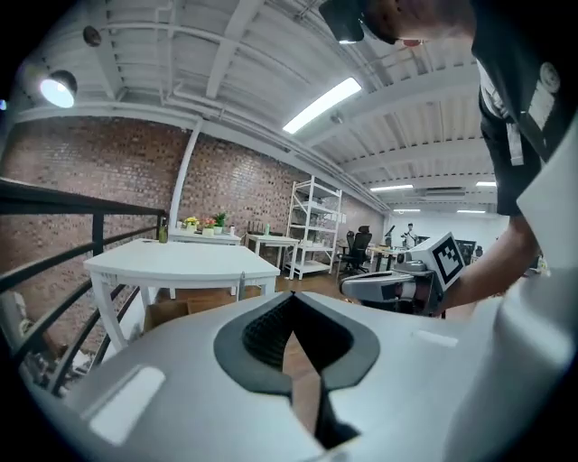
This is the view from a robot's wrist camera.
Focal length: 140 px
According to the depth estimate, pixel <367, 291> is seven inches from the camera.
